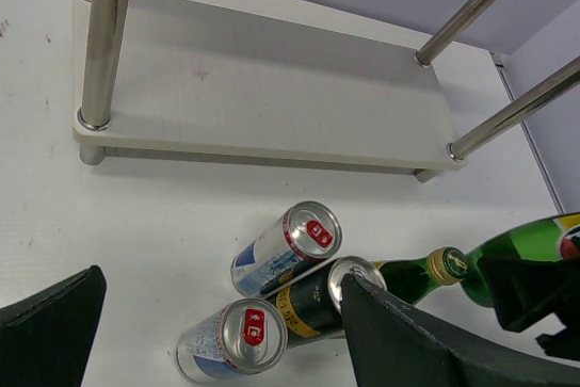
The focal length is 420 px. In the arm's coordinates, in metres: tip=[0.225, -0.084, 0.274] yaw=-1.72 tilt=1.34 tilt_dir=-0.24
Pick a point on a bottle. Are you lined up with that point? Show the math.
Bottle: pixel (411, 278)
Where the gripper would land if lowered straight down: (122, 365)
Error right in the image ≈ 0.203 m
Error up in the image ≈ 0.063 m
Image right, in the arm's axes = (cos(yaw), sin(yaw)) = (cos(-1.72), sin(-1.72)) = (-0.149, -0.989)
Image up, in the arm's axes = (-sin(yaw), cos(yaw)) = (0.989, -0.149)
Move = error right × image right + error up × image up = 0.203 × (-0.149, -0.989) + 0.063 × (0.989, -0.149) = (0.032, -0.210) m
Target = tip + move = (0.225, -0.084) + (0.032, -0.210) = (0.257, -0.294) m
Length of the move = √(0.032² + (-0.210)²) = 0.212 m
Lined up (within 0.02 m)? 0.212 ≥ 0.02, so no
